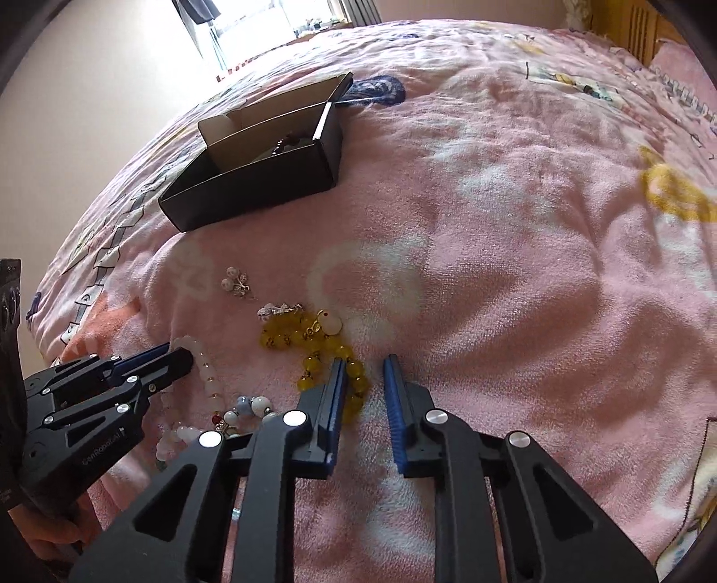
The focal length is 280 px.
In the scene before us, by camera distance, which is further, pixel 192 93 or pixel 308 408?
pixel 192 93

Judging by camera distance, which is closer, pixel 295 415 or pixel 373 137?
pixel 295 415

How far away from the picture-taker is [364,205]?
0.524ft

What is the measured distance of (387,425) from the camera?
0.100 meters

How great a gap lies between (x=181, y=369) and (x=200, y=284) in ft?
0.201

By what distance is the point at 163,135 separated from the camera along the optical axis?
0.516 meters

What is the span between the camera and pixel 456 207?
0.145m

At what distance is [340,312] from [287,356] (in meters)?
0.034

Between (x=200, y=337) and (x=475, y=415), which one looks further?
(x=200, y=337)

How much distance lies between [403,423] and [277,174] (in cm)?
16.3

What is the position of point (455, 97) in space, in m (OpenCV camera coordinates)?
(0.106, -0.222, 0.238)

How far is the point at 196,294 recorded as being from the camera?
0.167m

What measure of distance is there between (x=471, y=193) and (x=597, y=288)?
91mm

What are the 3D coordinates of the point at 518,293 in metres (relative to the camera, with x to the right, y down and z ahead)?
(0.069, -0.001, 0.108)

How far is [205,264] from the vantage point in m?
0.175

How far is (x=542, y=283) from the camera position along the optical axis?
0.106 metres

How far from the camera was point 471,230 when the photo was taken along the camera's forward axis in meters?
0.133
